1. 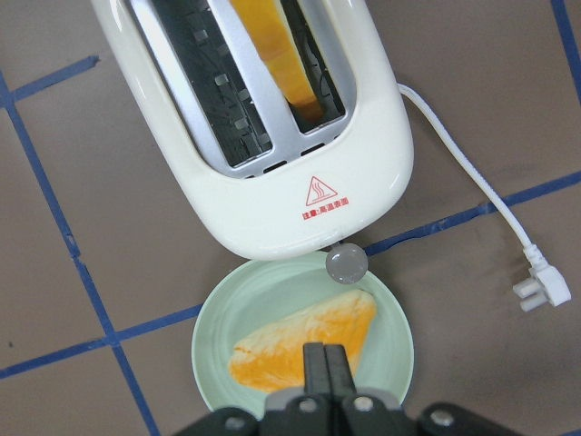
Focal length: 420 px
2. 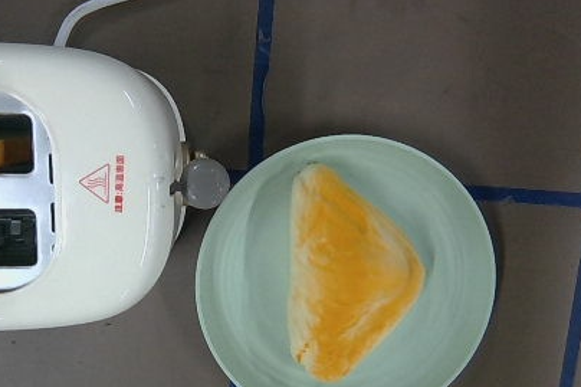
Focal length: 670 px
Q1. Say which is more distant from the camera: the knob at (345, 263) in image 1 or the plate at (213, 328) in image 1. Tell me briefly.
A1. The plate is deeper.

